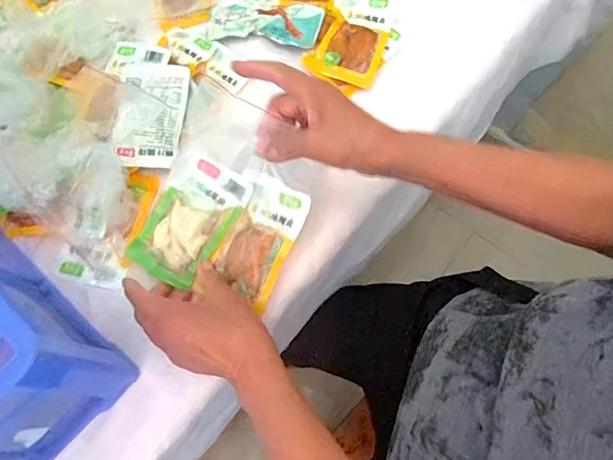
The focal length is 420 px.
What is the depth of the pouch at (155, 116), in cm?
51.3
